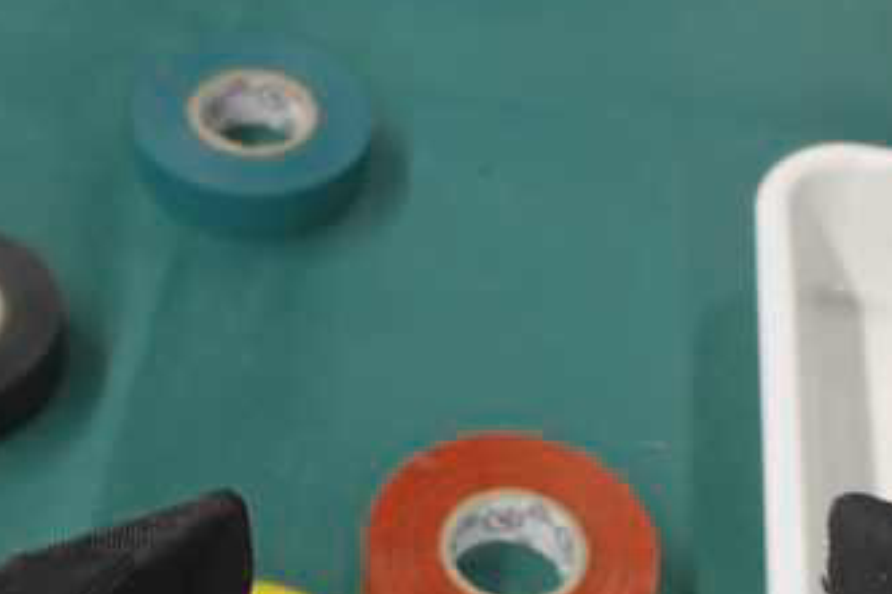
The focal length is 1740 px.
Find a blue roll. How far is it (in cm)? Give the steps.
Location: (248, 130)
Endpoints: (135, 137), (369, 137)
Size in the image = 369 - 135 = 234 px
True size ~ 6.6 cm
Depth = focal length * true size / size in the image = 1740 * 6.6 / 234 = 49.1 cm
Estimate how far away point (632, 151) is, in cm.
54.2
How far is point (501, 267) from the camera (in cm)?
50.2
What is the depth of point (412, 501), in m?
0.43
